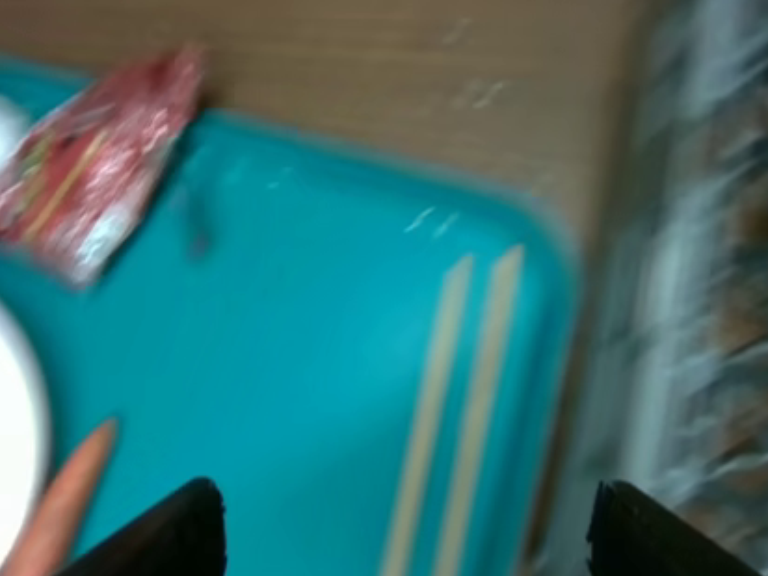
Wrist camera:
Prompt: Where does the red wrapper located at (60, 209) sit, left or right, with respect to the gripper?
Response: I'm going with left.

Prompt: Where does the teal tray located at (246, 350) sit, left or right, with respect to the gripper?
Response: I'm going with left.

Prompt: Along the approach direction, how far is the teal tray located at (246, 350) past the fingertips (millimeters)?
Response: About 191 millimeters.

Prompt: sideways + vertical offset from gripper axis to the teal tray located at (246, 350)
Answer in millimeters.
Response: It's 82 millimeters to the left and 82 millimeters down.

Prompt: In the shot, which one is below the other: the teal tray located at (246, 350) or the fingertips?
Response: The fingertips appear below the teal tray located at (246, 350) in the shot.

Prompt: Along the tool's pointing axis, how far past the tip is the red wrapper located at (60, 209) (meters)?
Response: It's 0.214 meters.

